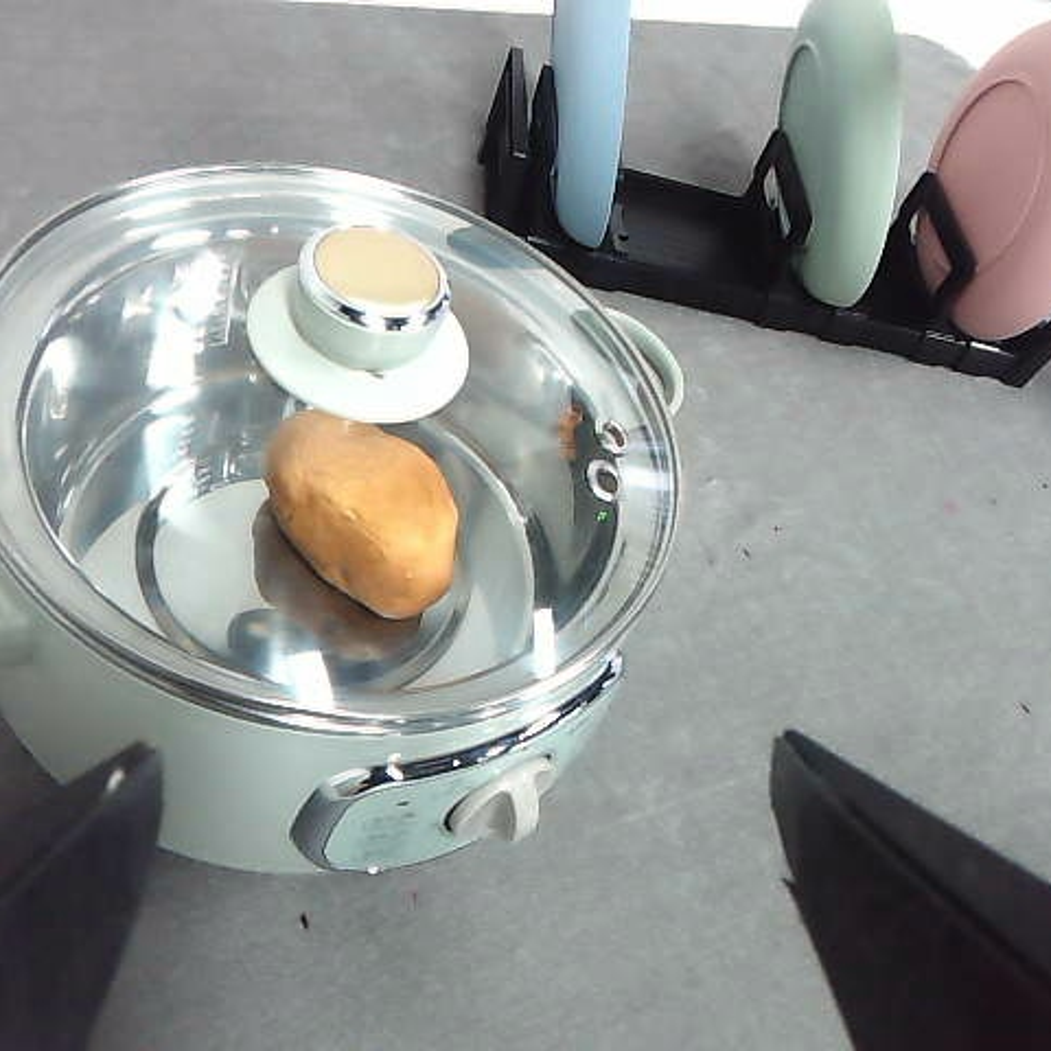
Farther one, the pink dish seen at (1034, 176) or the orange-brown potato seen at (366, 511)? The pink dish lies farther out.
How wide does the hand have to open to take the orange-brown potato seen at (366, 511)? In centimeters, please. Close to 8.6 cm.
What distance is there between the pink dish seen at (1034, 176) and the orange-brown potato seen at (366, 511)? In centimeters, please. I'd say 47.1 cm.
